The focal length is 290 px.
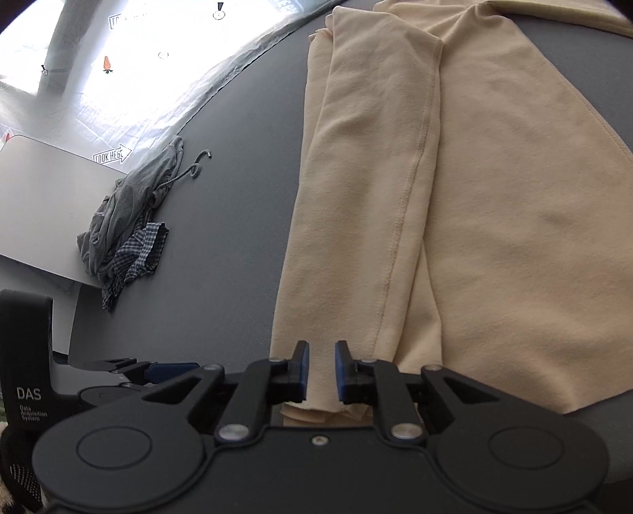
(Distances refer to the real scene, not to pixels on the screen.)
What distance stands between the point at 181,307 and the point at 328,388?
0.271 metres

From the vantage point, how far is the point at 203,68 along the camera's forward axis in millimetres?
572

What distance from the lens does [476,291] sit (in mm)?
136

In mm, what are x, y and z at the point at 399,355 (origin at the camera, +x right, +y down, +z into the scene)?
(41, 44, 151)

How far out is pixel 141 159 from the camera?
0.781m

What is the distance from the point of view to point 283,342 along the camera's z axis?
17.8 centimetres

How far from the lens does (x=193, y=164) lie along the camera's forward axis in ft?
1.552

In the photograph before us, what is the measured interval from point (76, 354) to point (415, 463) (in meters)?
0.967

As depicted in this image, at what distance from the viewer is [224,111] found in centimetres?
50.7

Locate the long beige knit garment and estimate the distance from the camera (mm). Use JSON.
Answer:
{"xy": [455, 206], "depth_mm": 159}

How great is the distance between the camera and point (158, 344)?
1.190 feet

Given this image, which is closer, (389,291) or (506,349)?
(506,349)

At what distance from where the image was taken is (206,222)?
368 millimetres

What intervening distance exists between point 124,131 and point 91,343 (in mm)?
651

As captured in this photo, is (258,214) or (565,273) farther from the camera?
(258,214)

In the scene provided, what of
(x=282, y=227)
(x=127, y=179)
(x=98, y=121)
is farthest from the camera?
(x=98, y=121)

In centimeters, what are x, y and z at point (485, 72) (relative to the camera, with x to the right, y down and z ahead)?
(12.8, -16.0, 16.5)

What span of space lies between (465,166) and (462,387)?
142 millimetres
